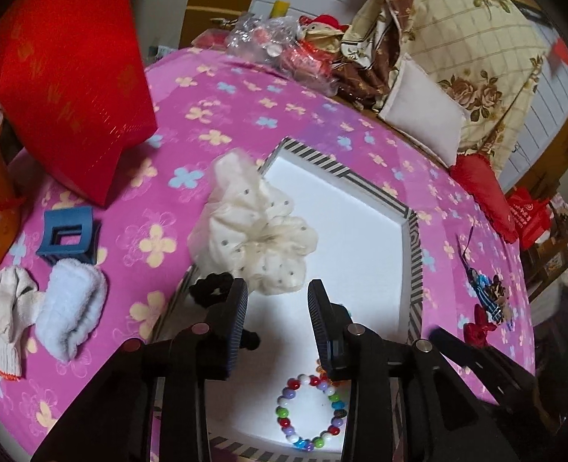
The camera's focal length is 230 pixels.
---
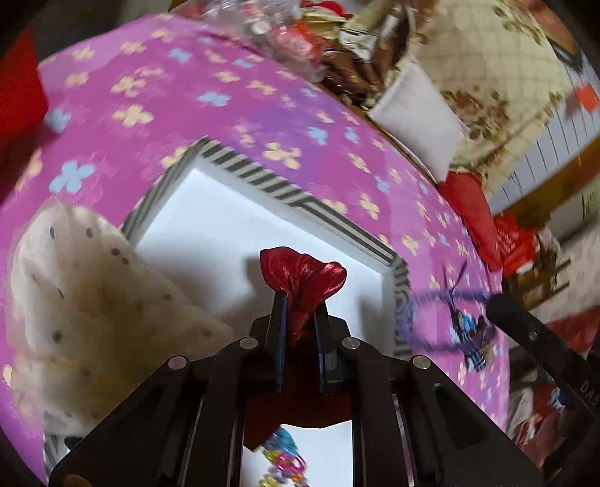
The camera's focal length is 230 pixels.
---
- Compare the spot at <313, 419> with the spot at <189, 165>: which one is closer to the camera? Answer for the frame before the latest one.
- the spot at <313, 419>
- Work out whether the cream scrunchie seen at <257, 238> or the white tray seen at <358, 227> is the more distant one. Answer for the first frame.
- the white tray
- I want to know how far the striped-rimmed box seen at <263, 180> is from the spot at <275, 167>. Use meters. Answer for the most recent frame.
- approx. 0.068m
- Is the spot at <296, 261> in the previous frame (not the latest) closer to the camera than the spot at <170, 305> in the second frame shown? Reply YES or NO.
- NO
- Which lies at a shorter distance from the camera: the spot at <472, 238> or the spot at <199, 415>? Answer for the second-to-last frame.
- the spot at <199, 415>
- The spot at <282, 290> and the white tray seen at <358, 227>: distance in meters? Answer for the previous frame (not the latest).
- approx. 0.147m
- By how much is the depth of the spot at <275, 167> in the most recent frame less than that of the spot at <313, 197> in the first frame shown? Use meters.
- 0.061m
